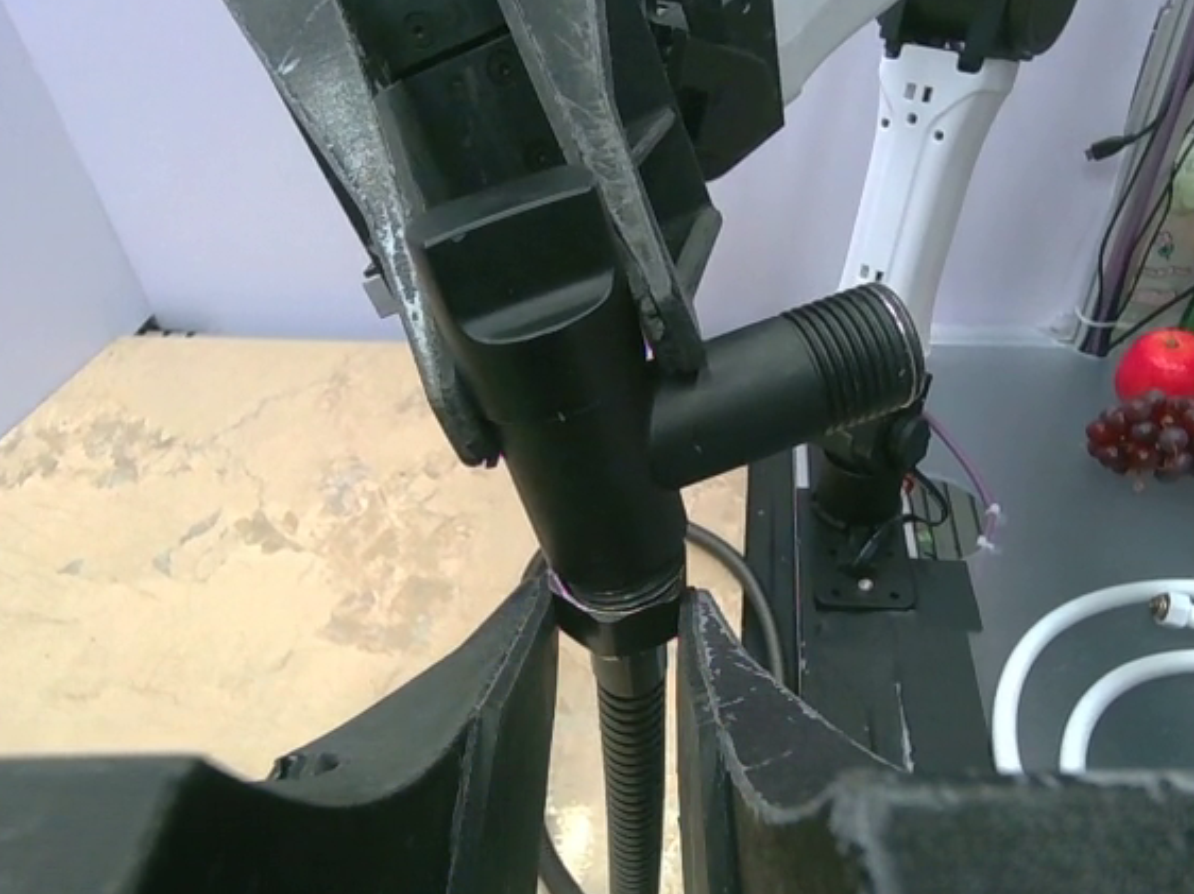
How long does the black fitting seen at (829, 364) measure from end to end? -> 4.1 cm
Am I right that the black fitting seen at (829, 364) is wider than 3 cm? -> no
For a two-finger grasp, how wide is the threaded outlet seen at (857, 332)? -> 1.6 cm
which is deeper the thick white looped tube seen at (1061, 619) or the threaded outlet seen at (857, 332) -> the thick white looped tube
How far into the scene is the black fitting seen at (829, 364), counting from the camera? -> 11.8 cm
